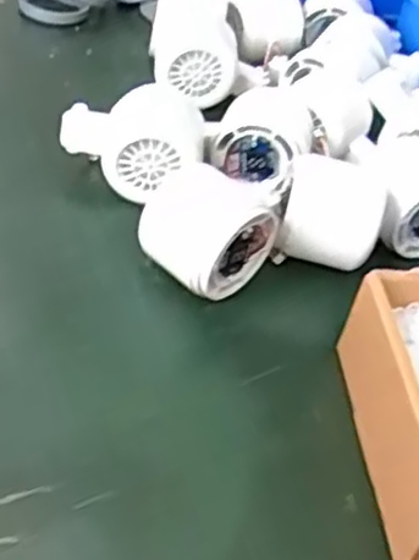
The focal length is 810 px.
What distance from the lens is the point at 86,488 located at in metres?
0.329

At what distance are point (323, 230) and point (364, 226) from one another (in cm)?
2.2

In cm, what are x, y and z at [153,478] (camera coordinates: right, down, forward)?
(-2.4, 8.4, 34.3)

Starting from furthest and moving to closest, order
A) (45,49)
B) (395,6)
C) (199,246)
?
(395,6), (45,49), (199,246)

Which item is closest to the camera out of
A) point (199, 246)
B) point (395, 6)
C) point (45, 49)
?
point (199, 246)

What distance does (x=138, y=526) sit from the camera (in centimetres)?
32.4

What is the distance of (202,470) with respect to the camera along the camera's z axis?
1.159 feet

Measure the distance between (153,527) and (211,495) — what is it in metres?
0.031

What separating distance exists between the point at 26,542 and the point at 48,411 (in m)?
0.064

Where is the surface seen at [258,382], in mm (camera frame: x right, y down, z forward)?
(24, 51, 407)

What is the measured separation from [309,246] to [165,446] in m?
0.154

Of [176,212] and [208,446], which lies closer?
[208,446]

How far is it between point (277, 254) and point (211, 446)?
143mm

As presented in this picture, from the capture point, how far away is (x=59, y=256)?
0.433 metres

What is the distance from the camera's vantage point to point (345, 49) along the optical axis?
59.3 centimetres

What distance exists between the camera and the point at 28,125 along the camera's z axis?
520 millimetres

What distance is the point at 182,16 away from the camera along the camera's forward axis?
592 millimetres

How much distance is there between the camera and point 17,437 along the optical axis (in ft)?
1.111

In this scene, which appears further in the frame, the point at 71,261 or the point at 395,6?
the point at 395,6

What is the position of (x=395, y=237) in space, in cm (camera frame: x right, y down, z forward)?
(10.7, -2.5, 48.2)

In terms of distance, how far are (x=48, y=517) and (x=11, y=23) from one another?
45.0 centimetres

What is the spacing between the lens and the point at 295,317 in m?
0.459
